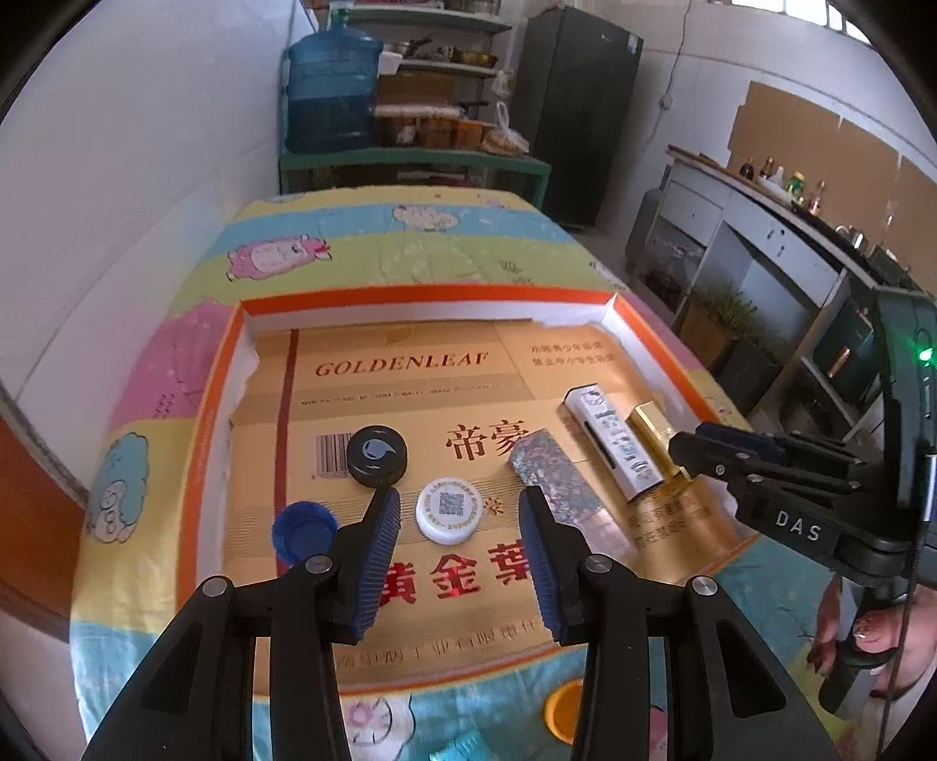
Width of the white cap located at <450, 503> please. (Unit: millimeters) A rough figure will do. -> 29 mm.
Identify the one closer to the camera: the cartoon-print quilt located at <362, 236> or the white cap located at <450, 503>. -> The white cap.
